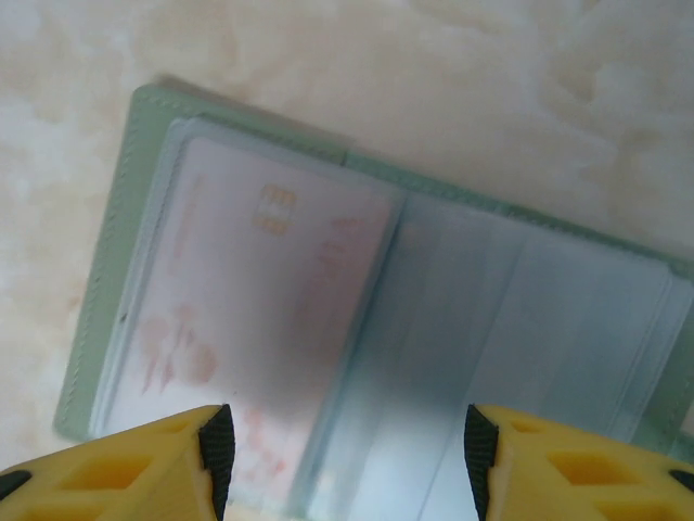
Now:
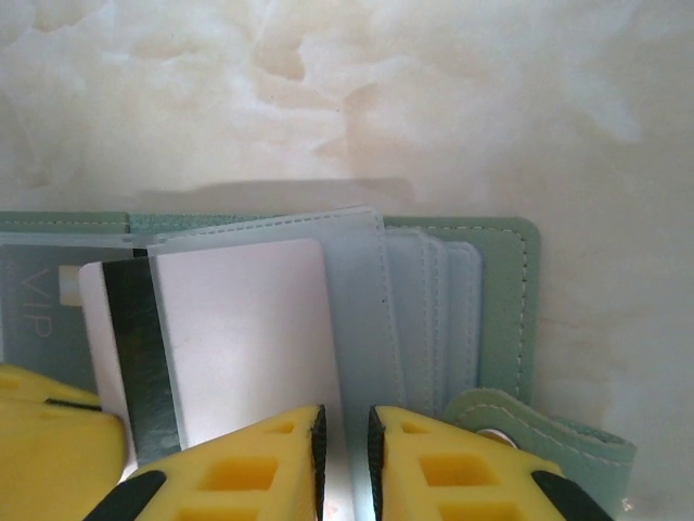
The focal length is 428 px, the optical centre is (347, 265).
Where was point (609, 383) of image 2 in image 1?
out of view
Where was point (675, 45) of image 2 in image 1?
out of view
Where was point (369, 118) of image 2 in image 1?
[639, 160]
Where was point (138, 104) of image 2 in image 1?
[398, 56]
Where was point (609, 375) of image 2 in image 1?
out of view
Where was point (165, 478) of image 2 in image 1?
on the gripper
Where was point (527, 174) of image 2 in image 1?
out of view
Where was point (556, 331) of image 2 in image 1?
out of view
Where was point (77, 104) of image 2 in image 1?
[320, 28]
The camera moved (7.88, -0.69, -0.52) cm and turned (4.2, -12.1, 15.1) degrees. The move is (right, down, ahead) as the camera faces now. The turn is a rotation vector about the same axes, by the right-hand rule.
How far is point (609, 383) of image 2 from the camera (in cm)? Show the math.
Same point in image 1: out of view, so can't triangulate
Estimated depth ~ 8.5 cm
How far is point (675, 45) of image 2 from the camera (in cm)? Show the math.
Same point in image 1: out of view, so can't triangulate
Estimated depth ~ 7.6 cm
